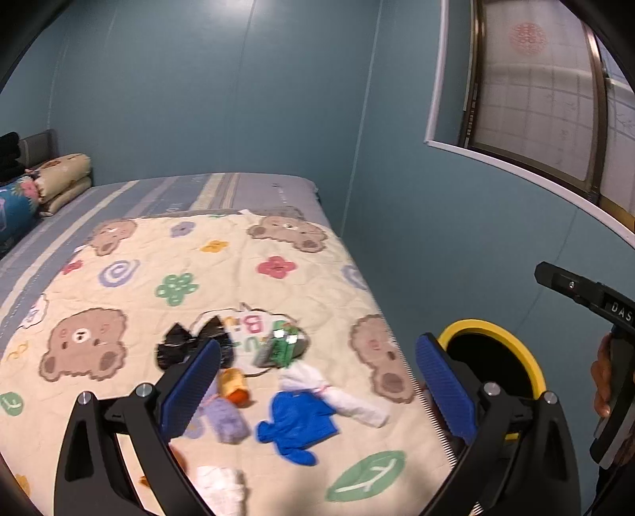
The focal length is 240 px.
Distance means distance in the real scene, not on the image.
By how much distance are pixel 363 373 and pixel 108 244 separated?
752 mm

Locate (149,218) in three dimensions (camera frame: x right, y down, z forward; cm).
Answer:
(-56.3, -17.2, 66.4)

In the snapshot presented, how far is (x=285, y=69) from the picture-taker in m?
1.18

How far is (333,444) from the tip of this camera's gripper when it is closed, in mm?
214

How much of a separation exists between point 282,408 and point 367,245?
1267mm

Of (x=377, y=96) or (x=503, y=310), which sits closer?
(x=503, y=310)

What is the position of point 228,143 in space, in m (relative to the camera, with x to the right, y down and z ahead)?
(-0.601, -0.845, 1.405)

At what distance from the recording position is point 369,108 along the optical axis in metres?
1.33

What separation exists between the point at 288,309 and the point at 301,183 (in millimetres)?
1157

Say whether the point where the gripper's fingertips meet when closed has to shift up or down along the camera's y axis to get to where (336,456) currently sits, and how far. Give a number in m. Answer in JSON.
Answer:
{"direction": "down", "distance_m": 0.190}

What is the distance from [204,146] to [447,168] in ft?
4.82

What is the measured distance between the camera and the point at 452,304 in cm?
72.5

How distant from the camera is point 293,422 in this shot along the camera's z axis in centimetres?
24.4

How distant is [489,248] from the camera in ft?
1.88

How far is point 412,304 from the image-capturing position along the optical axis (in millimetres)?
966

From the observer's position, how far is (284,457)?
22.2 centimetres

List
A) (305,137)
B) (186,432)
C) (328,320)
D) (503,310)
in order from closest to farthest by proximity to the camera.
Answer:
(186,432) < (328,320) < (503,310) < (305,137)

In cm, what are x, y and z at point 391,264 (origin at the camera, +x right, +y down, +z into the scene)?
(36.3, -2.3, 114.9)

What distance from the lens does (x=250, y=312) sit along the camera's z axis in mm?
431

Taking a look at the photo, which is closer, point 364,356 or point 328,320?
point 364,356

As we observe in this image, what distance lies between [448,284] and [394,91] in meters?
1.05

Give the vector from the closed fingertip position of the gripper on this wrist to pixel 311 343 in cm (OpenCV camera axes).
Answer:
(-1.0, 8.6, 25.3)

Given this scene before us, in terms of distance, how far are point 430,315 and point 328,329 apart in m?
0.60

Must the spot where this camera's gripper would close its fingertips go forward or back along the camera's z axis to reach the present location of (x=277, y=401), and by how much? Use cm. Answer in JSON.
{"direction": "forward", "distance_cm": 14.0}

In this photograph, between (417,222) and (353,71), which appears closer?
(417,222)

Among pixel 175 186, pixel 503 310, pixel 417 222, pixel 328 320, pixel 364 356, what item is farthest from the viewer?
pixel 175 186

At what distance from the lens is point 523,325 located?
1.434 feet
